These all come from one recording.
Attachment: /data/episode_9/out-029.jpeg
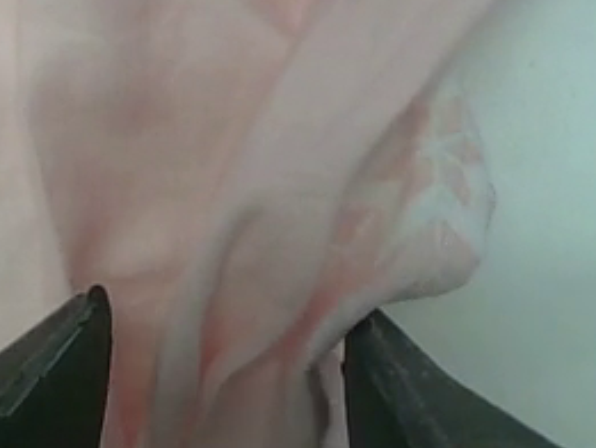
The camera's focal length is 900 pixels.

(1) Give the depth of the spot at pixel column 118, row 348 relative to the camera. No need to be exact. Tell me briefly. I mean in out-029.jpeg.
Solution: About 16 centimeters.
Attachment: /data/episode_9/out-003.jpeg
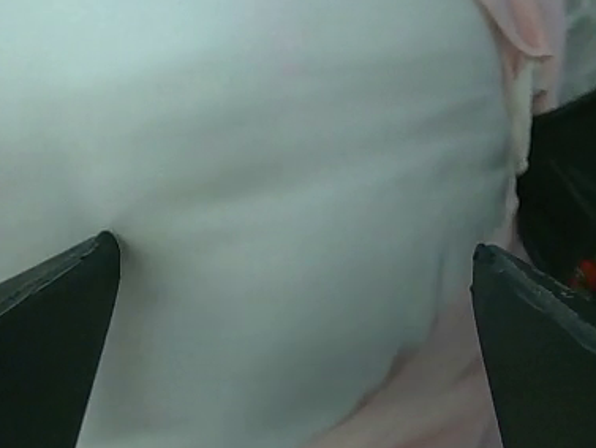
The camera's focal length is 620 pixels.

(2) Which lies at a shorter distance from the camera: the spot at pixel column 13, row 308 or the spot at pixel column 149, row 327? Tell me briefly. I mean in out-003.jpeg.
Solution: The spot at pixel column 13, row 308, I think.
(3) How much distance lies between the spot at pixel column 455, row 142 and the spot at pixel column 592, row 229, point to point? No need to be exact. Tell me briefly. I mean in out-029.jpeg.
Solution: Looks like 5 centimeters.
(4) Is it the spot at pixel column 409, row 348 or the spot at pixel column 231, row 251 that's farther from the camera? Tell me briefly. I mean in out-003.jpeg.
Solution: The spot at pixel column 409, row 348, I'd say.
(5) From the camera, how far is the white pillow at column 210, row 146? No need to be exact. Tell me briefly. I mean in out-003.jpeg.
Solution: 15 centimeters or so.
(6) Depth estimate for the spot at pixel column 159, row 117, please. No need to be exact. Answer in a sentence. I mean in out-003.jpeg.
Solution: That's 14 centimeters.
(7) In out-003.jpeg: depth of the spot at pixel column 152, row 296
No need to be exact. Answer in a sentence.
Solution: I'd estimate 16 centimeters.
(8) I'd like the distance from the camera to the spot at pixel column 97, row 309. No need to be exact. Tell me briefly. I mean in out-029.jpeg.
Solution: 14 centimeters.
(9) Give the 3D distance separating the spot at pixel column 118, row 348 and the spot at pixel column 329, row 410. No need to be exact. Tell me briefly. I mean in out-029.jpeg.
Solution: Estimated: 4 centimeters.
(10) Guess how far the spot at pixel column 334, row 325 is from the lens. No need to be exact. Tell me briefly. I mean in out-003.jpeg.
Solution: 17 centimeters, roughly.
